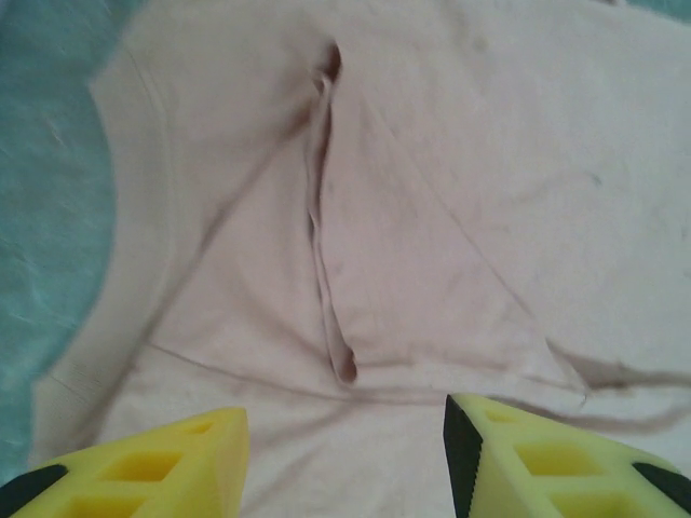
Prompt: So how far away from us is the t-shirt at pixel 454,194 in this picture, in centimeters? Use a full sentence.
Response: Seen from the camera, the t-shirt at pixel 454,194 lies at a depth of 23.7 cm.

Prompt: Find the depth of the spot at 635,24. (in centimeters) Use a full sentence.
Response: The spot at 635,24 lies at roughly 28.0 cm from the camera.

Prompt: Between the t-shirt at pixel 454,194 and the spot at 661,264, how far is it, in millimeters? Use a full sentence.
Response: The direct distance between the spot at 661,264 and the t-shirt at pixel 454,194 works out to 158 mm.

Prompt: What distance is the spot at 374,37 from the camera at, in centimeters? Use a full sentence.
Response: In camera coordinates, the spot at 374,37 has a depth of 22.8 cm.

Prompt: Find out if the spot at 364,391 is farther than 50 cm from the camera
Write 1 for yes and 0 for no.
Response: 0

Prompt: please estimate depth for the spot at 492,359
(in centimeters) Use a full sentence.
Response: In this image, the depth of the spot at 492,359 is roughly 23.9 cm.

